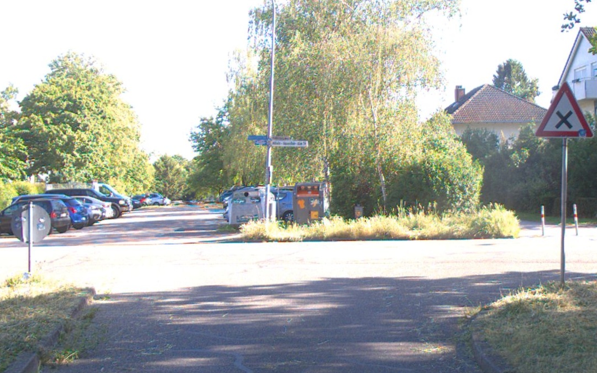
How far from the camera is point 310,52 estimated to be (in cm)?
3843

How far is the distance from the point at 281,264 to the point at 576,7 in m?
9.15

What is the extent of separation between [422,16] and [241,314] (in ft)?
107

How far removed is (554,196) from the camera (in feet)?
132

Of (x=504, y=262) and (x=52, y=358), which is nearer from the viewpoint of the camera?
(x=52, y=358)

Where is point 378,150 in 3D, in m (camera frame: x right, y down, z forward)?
(3.11, -1.35, 34.64)

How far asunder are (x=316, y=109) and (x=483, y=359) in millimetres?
33028

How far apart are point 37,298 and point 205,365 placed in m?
5.10

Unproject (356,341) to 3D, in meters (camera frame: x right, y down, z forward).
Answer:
(0.62, 1.57, 9.49)

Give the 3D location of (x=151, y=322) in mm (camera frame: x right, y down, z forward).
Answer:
(-1834, 1616, 11277)

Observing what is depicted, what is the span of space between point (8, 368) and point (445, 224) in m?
23.0

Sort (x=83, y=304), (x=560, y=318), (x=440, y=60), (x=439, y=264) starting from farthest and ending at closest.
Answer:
1. (x=440, y=60)
2. (x=439, y=264)
3. (x=83, y=304)
4. (x=560, y=318)

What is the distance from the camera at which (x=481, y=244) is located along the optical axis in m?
23.2

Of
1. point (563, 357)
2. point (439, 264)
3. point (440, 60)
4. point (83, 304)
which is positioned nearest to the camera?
point (563, 357)

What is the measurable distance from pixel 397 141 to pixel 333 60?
12.9 ft

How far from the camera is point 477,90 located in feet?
241

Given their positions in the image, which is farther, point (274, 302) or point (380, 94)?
point (380, 94)

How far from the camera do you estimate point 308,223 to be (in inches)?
1358

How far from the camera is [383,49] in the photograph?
117 feet

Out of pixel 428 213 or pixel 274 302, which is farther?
pixel 428 213

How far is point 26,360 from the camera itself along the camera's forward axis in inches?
320

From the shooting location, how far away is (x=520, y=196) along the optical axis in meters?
43.9

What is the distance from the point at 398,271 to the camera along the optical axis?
16.9 metres
